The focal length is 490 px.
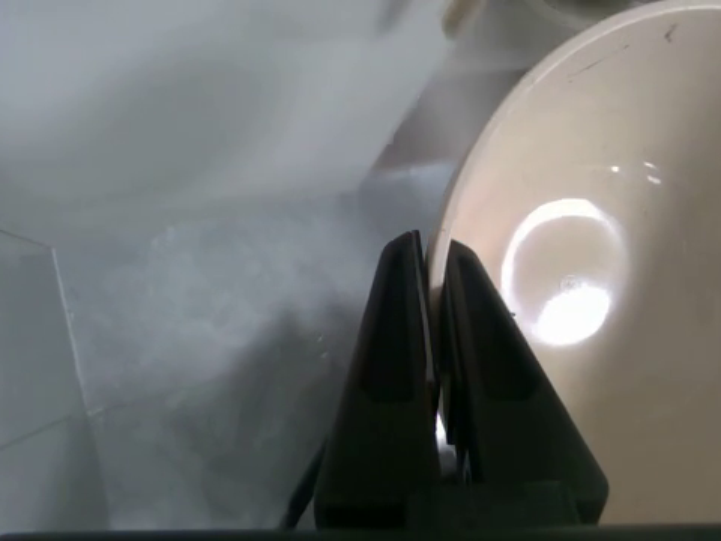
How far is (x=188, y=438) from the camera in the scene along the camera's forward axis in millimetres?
739

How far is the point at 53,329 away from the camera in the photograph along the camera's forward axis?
662 mm

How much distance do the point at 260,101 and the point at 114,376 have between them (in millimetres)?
533

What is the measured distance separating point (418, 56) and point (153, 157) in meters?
0.227

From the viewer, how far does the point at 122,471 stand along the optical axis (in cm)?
71.9

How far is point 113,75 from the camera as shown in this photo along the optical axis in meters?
0.279

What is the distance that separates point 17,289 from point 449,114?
0.626 m

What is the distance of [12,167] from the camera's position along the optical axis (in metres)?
0.364

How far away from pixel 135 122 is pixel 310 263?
0.451m

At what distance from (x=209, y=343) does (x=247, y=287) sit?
3.89 inches

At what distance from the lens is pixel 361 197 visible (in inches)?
31.86

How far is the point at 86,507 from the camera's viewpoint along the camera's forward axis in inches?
25.31

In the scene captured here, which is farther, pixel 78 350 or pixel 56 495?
pixel 78 350

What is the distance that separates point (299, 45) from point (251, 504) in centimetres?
68.9

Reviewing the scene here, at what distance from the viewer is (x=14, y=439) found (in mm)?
517

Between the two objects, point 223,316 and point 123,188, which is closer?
point 123,188

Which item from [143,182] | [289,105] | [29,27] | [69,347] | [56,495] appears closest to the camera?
[29,27]

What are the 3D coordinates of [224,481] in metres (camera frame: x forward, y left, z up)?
(0.749, 0.204, -0.319)

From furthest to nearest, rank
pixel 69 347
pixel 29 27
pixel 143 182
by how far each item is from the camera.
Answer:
pixel 69 347
pixel 143 182
pixel 29 27

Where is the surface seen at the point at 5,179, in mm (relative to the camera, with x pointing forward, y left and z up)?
(381, 264, 68)

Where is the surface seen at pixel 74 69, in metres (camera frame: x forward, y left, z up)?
(0.266, 0.149, 0.105)

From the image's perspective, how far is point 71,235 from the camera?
58.6cm

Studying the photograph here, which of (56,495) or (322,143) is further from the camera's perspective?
(56,495)
